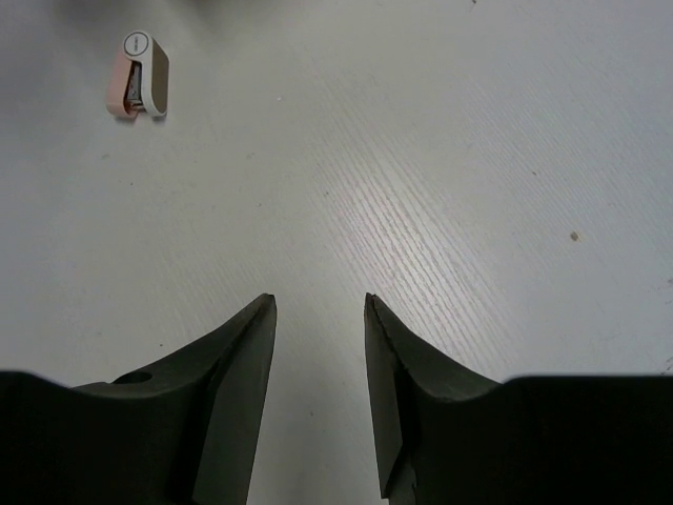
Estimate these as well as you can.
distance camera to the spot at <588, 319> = 29.2cm
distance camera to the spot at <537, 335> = 29.3cm
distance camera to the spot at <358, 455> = 29.0cm
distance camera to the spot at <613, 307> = 29.2cm
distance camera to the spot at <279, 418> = 29.7cm
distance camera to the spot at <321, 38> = 34.1cm
